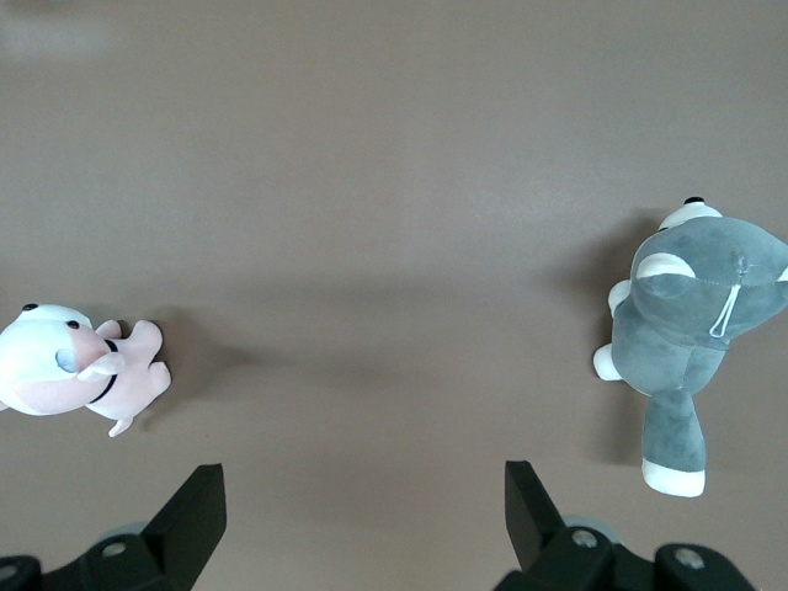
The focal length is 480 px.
If you want to line up with the smaller pale pink-and-white animal plush at (x=62, y=366), is it a left or a right move?
Left.
How far am I from the husky plush at (x=707, y=280), measured at the fingertips?
33.4 centimeters.
